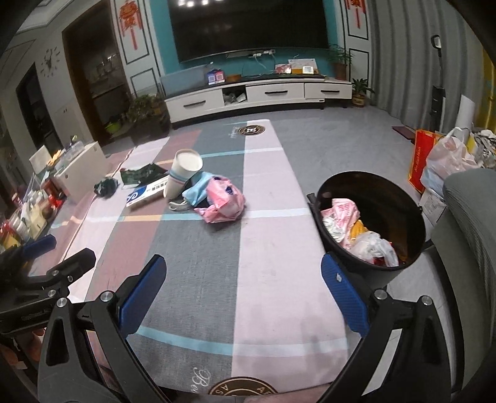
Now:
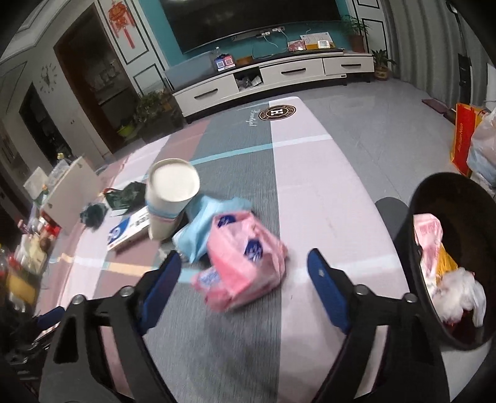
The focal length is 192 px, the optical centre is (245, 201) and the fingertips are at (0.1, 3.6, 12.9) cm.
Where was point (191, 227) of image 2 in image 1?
[195, 186]
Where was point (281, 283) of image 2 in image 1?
[240, 217]
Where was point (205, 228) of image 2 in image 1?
[204, 186]
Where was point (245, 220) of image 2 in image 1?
[226, 180]
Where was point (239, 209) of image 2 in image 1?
[221, 179]
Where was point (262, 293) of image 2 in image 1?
[231, 218]
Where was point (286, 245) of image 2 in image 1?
[245, 201]
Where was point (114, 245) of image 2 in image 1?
[132, 203]
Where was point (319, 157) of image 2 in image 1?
[272, 160]
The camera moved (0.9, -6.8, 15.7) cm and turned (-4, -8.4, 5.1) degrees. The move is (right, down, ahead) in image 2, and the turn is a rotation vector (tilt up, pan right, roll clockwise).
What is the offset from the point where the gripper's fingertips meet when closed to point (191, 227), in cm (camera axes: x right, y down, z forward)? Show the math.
Same point in image 1: (195, 186)
Lens distortion: small
Without the rotation = (195, 186) rotated by (4, 8.4, -5.1) degrees = (222, 176)
Parallax in y = 176 − 227 = -51 px
Pixels from centre = 176 − 201 = -25 px
Depth = (focal length × move down − pixels from centre × move ahead) ÷ parallax = (192 × (-6.8) − (-25) × 15.7) ÷ (-51) = (-1305.6 − (-392.5)) ÷ (-51) = -913.1 ÷ (-51) = 17.9 cm
Right of the camera ≈ -5.3 cm
Down from the camera ≈ 2.5 cm
Offset = (right, down, depth) − fingertips = (-5.3, 2.5, 17.9) − (0.1, 3.6, 12.9) = (-5.4, -1.1, 5.0) cm
Between the fingers? no
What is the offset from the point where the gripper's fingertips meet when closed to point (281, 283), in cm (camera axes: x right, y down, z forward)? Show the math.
Same point in image 1: (240, 217)
Lens distortion: too large to triangulate
Depth ≈ 15.3 cm
Right of the camera ≈ 3.1 cm
Down from the camera ≈ 7.0 cm
Offset = (right, down, depth) − fingertips = (3.1, 7.0, 15.3) − (0.1, 3.6, 12.9) = (3.0, 3.4, 2.4) cm
Between the fingers? no
